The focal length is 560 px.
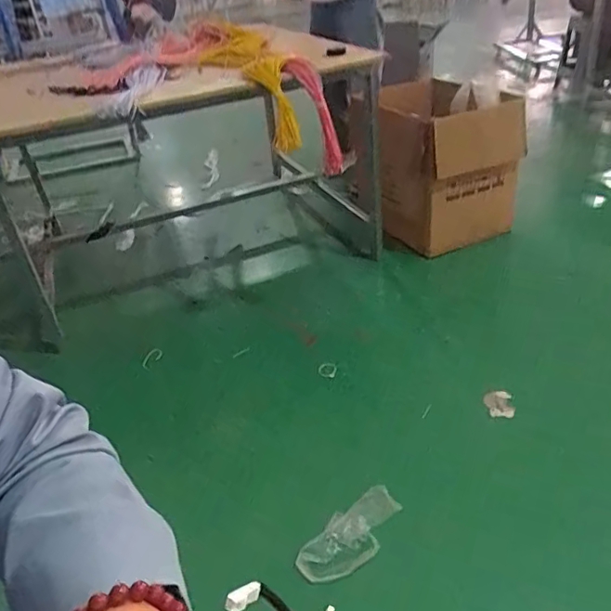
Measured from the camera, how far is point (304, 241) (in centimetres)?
224.3

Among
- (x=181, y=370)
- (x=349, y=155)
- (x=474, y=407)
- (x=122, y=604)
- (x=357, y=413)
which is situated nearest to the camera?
(x=122, y=604)

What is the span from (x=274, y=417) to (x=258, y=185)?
139.6 cm

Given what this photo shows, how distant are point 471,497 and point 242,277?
110.3 cm

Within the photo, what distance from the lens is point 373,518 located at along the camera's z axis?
1.184 m

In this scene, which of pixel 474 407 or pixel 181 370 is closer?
pixel 474 407

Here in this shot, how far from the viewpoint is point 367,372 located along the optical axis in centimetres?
186.5

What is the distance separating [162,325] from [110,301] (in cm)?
28.1

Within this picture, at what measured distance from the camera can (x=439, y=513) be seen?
1.742m

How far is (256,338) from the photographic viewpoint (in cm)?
199.3

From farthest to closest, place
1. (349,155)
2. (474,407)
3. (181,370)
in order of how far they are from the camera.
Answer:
(349,155) → (181,370) → (474,407)

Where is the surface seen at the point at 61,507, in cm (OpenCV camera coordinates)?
(-12.1, 10.0, 27.8)

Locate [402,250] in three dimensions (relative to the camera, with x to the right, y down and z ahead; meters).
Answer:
(0.389, -0.221, 2.249)

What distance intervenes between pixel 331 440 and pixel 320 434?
4.3cm

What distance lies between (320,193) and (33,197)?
133.6cm

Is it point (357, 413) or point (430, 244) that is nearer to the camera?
point (357, 413)

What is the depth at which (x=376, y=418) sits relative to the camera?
1.835 meters

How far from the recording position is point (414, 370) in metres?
1.782

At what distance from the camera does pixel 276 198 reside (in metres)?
2.660

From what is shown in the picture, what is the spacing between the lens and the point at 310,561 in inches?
42.25

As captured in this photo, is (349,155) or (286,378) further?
(349,155)

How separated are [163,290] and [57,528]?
1.929 metres

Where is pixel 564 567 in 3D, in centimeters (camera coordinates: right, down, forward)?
(69.2, 70.2, 150.1)
